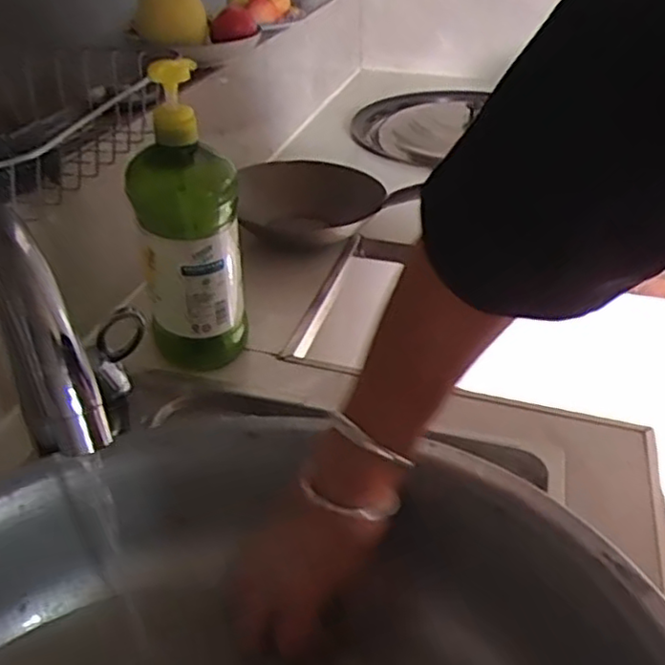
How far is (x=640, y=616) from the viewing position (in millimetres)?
325

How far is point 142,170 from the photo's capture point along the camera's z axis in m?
0.570

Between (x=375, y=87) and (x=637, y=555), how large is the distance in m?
1.262

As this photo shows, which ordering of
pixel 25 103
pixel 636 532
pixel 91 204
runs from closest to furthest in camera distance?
pixel 636 532 → pixel 91 204 → pixel 25 103

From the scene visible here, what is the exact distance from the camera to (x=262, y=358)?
664 millimetres

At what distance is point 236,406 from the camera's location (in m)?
0.606

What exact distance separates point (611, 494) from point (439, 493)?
0.708 feet

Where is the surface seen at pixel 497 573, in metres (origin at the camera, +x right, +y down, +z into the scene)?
(0.099, 0.145, 0.398)

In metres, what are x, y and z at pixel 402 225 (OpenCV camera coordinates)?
(0.089, -0.135, 0.856)

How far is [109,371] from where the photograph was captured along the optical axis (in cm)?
53.2

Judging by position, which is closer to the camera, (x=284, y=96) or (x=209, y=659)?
(x=209, y=659)

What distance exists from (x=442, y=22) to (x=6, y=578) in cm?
149.7

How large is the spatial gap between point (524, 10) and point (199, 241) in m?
1.353

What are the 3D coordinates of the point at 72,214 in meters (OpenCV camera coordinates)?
(-0.254, -0.115, 0.667)

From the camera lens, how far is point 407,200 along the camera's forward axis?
0.839 m

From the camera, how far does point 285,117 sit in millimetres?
1249

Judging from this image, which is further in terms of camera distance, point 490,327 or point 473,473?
point 473,473

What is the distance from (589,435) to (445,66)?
1241 mm

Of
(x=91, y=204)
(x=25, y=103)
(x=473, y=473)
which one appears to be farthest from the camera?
(x=25, y=103)

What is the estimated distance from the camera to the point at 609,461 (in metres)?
0.576

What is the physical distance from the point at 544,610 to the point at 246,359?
1.241 feet

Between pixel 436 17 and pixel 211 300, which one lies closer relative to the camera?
pixel 211 300

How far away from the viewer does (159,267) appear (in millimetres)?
585
